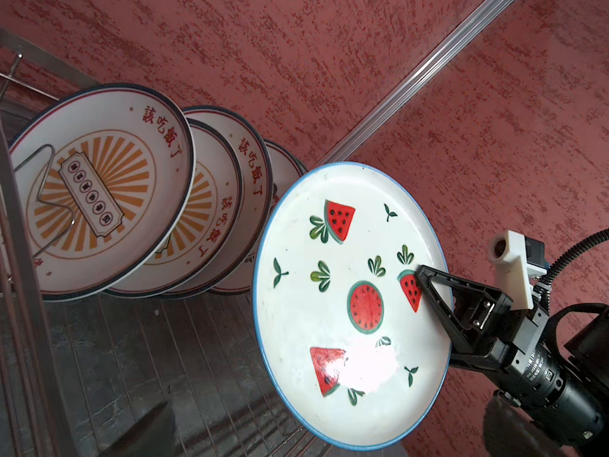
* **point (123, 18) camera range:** 42 centimetres
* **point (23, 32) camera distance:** 39 centimetres
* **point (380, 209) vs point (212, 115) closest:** point (380, 209)
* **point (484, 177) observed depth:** 69 centimetres
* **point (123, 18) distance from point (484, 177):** 71 centimetres
